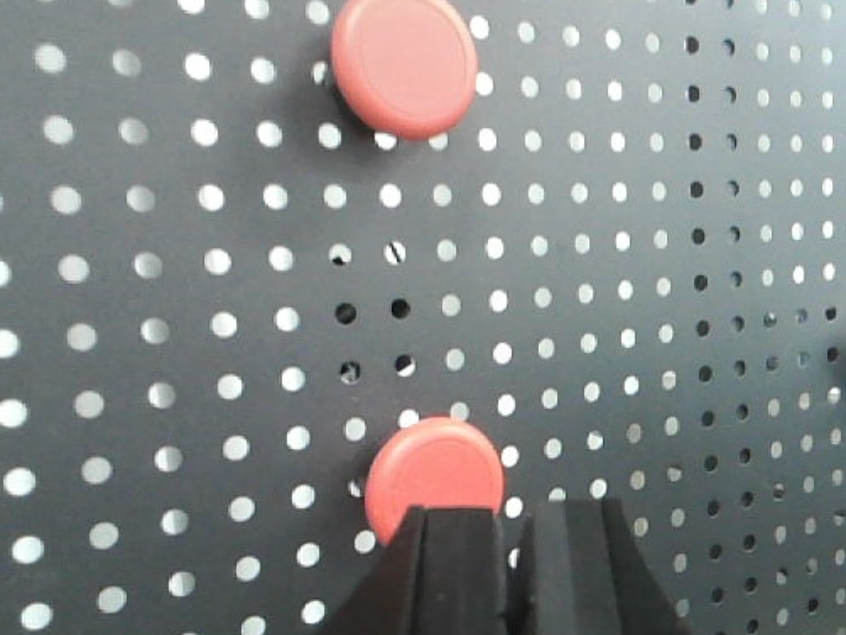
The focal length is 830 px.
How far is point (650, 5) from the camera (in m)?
0.28
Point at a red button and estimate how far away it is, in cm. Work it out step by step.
Position in the image: (404, 58)
Edges: (331, 48), (476, 69)
Size in pixels = sqrt((476 - 331)^2 + (69 - 48)^2) = 147 px
Real size: about 3.8 cm
Distance from the camera = focal length * real size / size in pixels = 830 * 3.8 / 147 = 21.5 cm
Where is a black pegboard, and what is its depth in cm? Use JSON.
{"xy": [625, 272], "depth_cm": 27.8}
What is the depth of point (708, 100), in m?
0.29
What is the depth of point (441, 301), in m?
0.25
